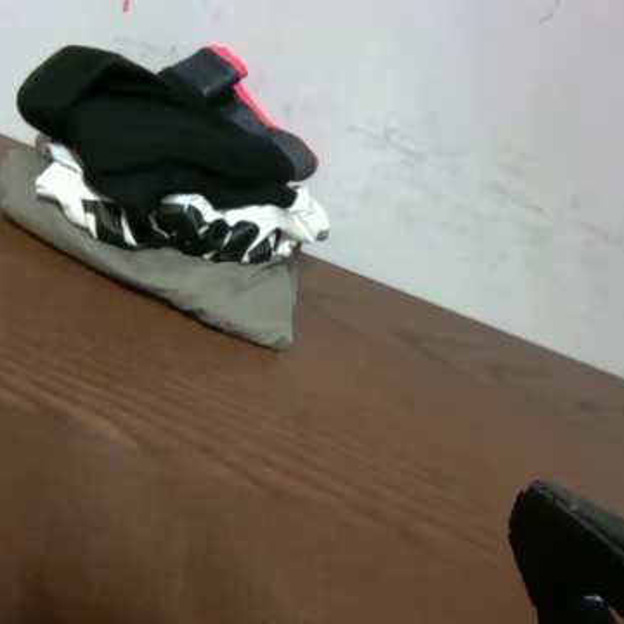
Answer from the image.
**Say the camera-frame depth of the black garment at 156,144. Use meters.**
0.414

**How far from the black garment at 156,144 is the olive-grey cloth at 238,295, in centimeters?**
12.7

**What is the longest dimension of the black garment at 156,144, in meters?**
0.193

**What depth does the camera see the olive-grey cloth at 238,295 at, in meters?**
0.434

